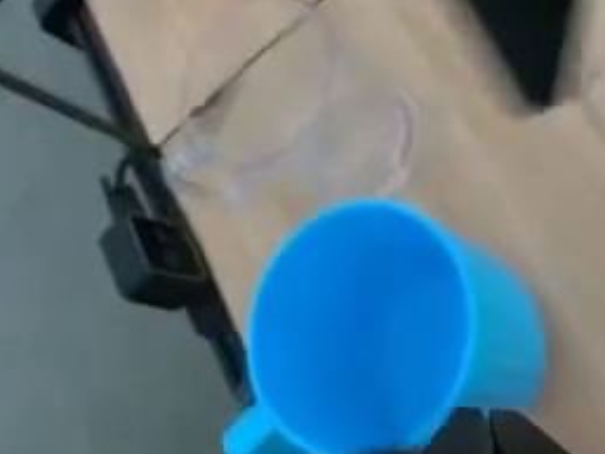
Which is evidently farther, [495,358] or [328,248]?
[328,248]

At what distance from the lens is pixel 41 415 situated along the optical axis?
1.860 meters

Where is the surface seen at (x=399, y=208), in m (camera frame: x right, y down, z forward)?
(0.031, -0.006, 0.240)

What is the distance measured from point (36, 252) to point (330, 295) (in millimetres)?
1832

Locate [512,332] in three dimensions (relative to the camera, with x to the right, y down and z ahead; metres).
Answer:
(0.071, 0.036, 0.250)

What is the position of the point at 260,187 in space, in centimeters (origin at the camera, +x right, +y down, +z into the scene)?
(-2.0, -1.9, 40.1)

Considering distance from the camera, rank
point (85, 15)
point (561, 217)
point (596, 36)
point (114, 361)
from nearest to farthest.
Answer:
point (561, 217)
point (596, 36)
point (85, 15)
point (114, 361)

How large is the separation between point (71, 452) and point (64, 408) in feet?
0.350

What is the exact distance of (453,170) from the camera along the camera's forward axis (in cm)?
33.7

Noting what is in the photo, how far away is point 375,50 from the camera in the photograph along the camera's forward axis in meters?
0.379

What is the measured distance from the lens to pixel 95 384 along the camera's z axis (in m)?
1.785

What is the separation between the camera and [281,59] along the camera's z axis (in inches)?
16.33

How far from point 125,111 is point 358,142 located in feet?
0.762

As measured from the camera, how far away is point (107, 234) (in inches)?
17.58

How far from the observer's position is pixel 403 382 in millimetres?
319

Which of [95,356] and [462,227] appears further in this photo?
[95,356]

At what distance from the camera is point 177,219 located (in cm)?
47.0

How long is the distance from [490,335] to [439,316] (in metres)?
0.087

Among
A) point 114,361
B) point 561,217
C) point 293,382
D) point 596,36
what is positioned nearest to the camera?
point 293,382

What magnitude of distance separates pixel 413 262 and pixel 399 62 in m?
0.116

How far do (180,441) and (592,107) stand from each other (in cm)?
141.4

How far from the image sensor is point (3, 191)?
2.137 metres

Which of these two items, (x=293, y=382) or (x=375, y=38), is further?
(x=375, y=38)
